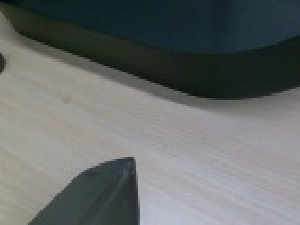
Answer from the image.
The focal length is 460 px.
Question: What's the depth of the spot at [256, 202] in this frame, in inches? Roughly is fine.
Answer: approx. 7 inches

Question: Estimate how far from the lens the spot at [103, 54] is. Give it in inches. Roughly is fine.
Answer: approx. 11 inches

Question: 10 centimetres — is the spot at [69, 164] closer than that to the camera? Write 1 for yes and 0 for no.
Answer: 0

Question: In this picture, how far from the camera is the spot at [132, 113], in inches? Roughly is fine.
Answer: approx. 10 inches

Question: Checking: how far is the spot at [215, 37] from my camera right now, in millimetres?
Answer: approx. 269 millimetres

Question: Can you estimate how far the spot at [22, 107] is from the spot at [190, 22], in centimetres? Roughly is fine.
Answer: approx. 11 centimetres

